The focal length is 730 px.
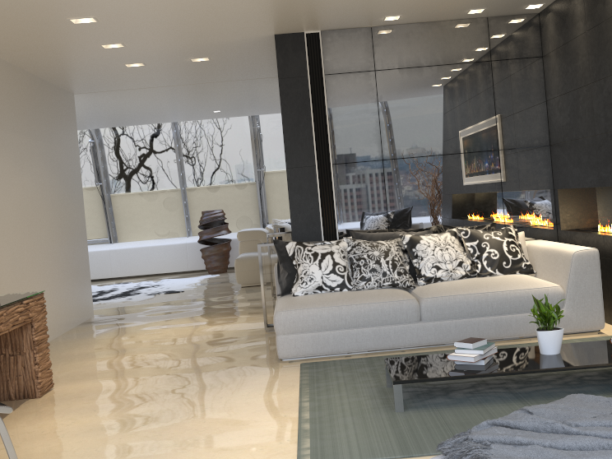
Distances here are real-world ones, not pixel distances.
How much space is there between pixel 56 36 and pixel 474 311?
430 cm

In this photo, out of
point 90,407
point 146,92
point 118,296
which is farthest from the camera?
point 118,296

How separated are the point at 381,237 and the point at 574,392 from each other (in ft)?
8.92

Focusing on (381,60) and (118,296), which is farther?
(118,296)

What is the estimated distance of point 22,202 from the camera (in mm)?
7359

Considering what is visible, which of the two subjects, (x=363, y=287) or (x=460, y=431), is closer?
(x=460, y=431)

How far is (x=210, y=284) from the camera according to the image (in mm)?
12301

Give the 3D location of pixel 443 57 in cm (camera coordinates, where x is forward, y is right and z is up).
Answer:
(709, 135, 169)

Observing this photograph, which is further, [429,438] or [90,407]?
[90,407]

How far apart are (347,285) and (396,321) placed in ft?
2.18

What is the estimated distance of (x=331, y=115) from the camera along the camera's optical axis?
7093 mm

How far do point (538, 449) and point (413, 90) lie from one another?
5.36m

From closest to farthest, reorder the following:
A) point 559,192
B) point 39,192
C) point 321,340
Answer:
point 321,340 → point 559,192 → point 39,192

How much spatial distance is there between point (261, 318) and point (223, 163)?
23.6ft

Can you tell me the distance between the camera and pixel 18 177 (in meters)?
7.30

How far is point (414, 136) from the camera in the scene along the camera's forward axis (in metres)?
7.11

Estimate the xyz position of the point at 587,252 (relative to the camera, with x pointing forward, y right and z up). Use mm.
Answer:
(5780, 2233, -178)

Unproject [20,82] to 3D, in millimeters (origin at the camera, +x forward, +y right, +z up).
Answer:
(7545, -2968, 1525)

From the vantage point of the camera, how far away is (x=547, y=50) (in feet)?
22.9

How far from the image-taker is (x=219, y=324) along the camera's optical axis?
798 centimetres

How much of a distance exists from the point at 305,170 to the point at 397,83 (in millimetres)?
1241

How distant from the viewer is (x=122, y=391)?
5.31 m

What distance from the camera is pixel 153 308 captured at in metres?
9.86
